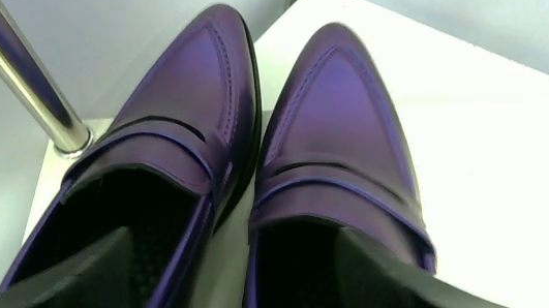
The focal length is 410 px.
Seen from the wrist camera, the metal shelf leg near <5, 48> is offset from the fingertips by 117 mm to the left.
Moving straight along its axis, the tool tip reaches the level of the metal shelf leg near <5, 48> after 109 mm.
